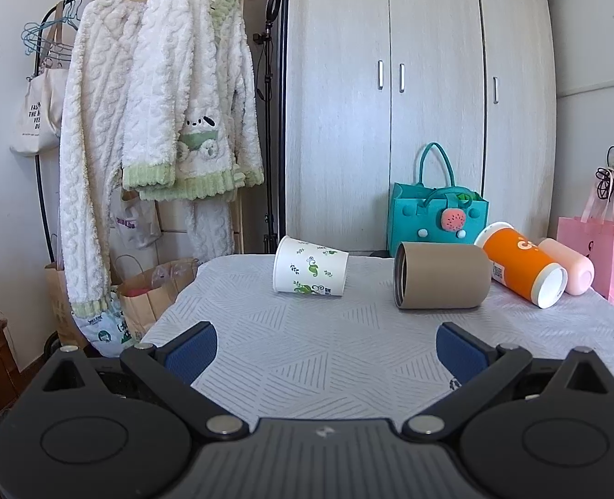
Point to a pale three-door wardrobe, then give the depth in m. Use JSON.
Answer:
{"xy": [411, 99], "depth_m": 1.012}

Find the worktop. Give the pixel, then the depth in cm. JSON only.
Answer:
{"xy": [318, 365], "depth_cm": 27.8}

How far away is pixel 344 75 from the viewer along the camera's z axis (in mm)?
993

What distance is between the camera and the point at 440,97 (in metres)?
1.01

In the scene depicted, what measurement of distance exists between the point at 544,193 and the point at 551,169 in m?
0.10

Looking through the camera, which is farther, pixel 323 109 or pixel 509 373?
pixel 323 109

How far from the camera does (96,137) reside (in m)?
0.76

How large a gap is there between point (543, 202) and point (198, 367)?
1.41m

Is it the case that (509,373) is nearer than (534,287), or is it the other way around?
(509,373)

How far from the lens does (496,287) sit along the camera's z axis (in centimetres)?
42.1

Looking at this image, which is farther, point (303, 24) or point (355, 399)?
point (303, 24)

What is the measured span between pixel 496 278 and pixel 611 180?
76.0cm

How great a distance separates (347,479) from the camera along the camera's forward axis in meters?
0.04

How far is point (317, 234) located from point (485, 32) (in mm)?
969

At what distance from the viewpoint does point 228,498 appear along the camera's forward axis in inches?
1.61

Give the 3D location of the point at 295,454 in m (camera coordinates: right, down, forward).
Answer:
(-0.002, 0.035, 0.052)

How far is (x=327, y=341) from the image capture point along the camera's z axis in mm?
314

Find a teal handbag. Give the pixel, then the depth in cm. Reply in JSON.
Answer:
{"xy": [438, 216], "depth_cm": 91.6}

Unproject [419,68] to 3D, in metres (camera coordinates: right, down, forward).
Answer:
(0.368, -0.601, 0.979)

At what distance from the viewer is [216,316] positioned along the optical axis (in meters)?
0.35
